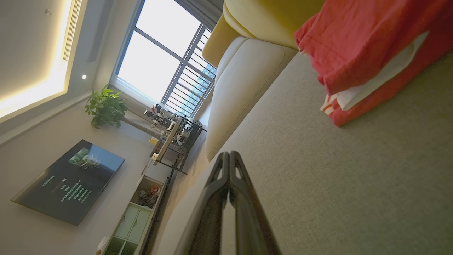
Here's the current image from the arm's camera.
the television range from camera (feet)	7.5
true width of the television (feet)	2.5
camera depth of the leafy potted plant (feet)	10.6
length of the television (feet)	3.8
